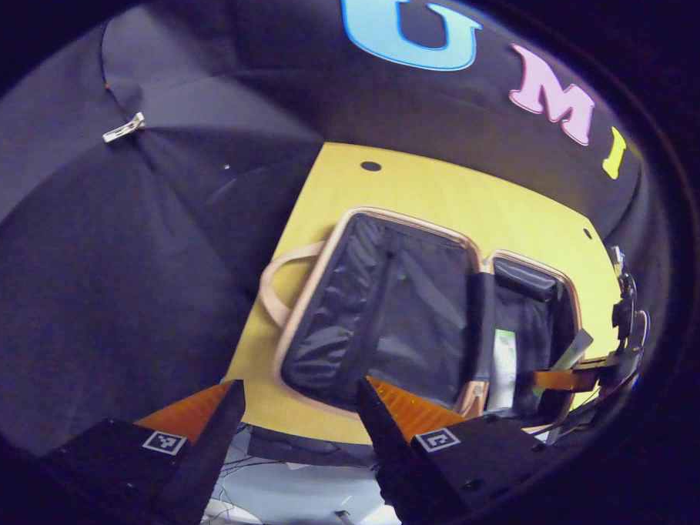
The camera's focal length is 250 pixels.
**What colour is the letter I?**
Yellow.

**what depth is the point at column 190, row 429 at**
roughly 6.3 cm

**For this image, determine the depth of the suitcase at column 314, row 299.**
roughly 24.8 cm

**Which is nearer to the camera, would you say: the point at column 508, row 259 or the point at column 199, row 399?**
the point at column 199, row 399

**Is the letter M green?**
No, the M is pink.

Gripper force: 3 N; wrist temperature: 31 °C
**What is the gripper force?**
3 N.

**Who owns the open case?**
Can't tell from the photo.

